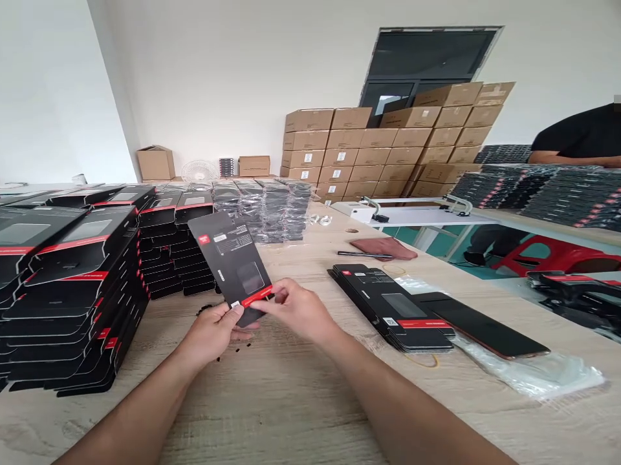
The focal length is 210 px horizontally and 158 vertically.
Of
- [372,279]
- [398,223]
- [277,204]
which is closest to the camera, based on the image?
[372,279]

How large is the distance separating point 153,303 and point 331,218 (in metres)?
0.89

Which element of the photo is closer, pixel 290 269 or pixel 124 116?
pixel 290 269

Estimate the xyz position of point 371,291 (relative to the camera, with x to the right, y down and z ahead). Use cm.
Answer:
(11.6, 16.7, 53.2)

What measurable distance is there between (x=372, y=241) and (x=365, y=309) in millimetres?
403

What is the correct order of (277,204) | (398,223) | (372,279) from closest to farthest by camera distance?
(372,279), (277,204), (398,223)

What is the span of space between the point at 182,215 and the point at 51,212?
0.22m

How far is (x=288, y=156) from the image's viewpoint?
2.29 metres

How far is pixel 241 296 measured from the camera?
0.34 m

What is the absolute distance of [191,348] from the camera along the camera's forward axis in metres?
0.24

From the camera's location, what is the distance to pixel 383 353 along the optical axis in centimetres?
42.6

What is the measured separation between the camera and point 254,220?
664 mm

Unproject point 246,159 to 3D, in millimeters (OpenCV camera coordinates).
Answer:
(-692, -1116, 2282)

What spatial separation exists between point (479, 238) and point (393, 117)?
69.48 inches

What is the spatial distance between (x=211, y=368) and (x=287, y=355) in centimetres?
12.8

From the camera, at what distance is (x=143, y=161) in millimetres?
1678

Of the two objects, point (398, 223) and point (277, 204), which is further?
point (398, 223)

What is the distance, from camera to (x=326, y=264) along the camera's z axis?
2.241ft

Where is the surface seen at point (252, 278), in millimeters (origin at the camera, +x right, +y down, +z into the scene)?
(-98, 109, 358)

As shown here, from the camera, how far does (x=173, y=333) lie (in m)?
0.33

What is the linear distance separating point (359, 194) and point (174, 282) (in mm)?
2768

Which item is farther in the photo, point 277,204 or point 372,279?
point 277,204

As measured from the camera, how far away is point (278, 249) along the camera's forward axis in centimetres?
71.7
